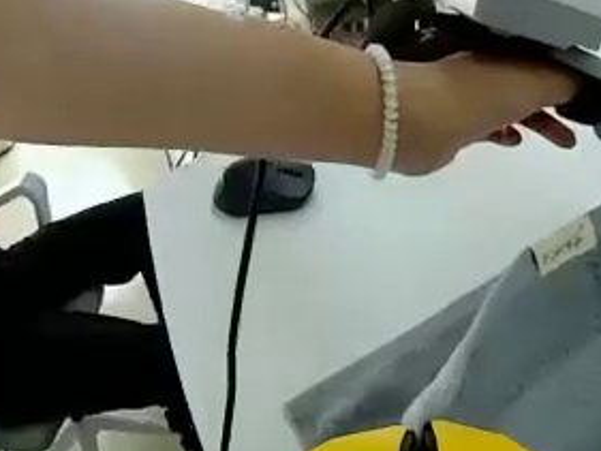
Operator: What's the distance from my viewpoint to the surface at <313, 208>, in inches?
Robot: ~15.8 inches
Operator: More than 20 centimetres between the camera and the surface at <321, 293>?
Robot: Yes
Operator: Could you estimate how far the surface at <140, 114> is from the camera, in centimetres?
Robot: ~16.2 centimetres
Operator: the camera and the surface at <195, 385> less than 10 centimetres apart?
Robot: No
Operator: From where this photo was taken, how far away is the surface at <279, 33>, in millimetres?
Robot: ~169 millimetres
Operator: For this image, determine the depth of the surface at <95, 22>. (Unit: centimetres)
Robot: ~14.2 centimetres
